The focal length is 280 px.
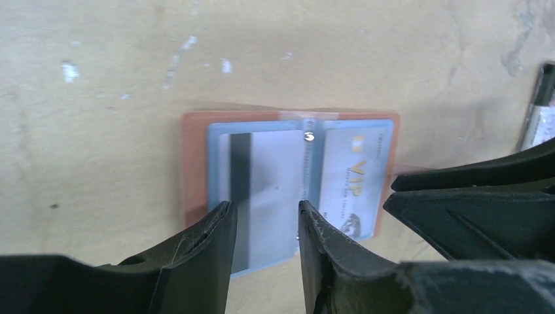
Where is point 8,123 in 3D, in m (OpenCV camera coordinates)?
(-0.116, -0.016, 0.119)

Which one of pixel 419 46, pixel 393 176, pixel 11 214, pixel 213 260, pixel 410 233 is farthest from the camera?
pixel 410 233

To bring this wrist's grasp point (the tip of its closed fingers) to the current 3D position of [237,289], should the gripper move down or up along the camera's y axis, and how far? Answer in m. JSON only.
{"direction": "down", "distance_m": 0.066}

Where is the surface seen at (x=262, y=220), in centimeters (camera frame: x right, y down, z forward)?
(-1.2, 3.7, 17.1)

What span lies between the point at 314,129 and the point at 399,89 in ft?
0.268

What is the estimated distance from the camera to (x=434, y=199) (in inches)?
6.45

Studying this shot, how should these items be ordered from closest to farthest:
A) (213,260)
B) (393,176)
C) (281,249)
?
(213,260) < (281,249) < (393,176)

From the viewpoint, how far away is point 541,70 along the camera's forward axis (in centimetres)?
28.2

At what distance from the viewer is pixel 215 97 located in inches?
6.02

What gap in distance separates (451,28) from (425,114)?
0.222 feet

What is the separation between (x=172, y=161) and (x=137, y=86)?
0.041 m

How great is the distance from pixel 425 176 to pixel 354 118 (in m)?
0.064

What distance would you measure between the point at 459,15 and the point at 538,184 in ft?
0.473

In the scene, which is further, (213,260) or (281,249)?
(281,249)

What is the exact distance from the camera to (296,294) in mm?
221

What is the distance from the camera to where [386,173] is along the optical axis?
0.729 feet

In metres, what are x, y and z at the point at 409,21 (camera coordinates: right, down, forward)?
(0.089, -0.097, 0.195)

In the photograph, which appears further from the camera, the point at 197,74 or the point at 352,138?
the point at 352,138

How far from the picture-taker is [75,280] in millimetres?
35

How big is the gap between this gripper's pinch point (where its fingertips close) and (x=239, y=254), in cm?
4.1

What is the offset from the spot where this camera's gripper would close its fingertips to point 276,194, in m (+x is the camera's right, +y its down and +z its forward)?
(0.005, -0.004, 0.024)

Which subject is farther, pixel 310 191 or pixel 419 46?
pixel 419 46

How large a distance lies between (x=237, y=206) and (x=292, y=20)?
11.0 cm

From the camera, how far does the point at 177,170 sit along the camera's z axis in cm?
15.5

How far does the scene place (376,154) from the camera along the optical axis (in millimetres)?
204

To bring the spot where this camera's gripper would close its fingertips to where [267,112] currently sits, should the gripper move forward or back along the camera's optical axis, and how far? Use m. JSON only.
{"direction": "forward", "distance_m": 0.020}

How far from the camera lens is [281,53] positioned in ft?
0.532
